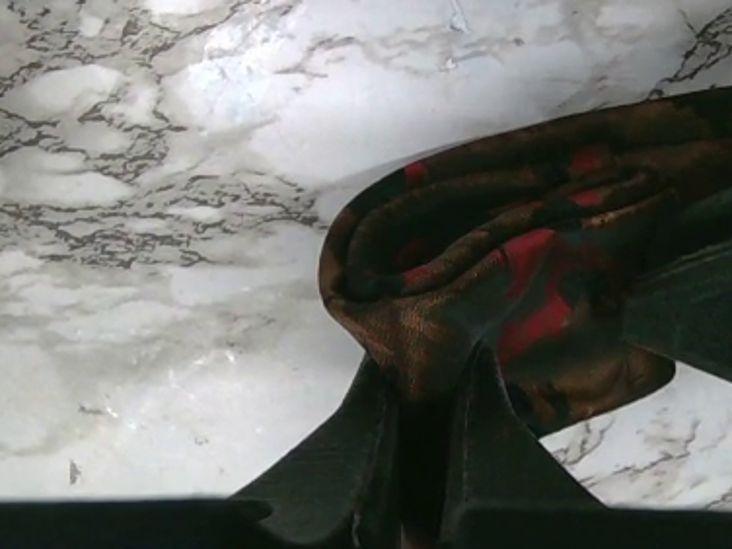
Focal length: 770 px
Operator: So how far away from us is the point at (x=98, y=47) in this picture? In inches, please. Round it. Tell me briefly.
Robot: Seen from the camera, the point at (x=98, y=47) lies at a depth of 7 in.
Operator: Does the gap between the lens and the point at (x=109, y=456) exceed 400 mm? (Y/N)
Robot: N
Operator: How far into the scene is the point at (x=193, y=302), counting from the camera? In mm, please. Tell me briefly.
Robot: Along the camera's viewing axis, the point at (x=193, y=302) is 200 mm out.
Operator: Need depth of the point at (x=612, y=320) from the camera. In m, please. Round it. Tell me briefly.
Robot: The point at (x=612, y=320) has a depth from the camera of 0.16 m.
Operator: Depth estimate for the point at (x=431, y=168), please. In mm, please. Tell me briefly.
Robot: The camera sees the point at (x=431, y=168) at a depth of 179 mm.
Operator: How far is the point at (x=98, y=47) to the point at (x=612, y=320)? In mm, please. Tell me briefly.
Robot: Measured point to point, the point at (x=98, y=47) and the point at (x=612, y=320) are 130 mm apart.
